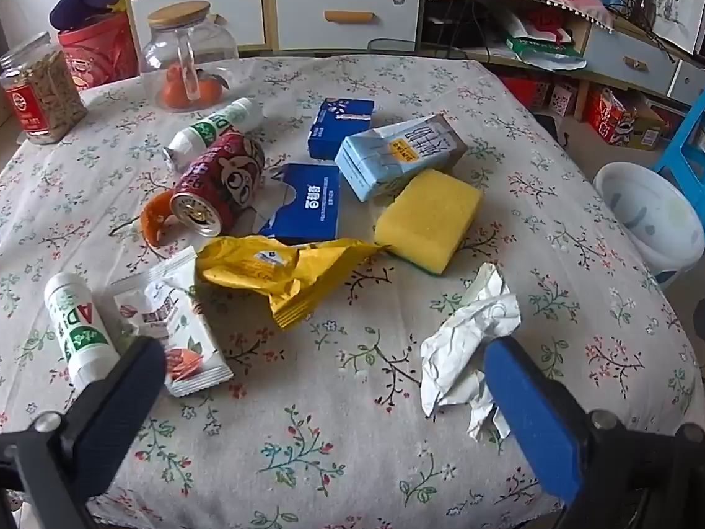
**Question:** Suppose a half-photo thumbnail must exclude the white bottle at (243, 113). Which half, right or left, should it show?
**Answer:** right

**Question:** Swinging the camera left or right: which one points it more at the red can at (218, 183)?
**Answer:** left

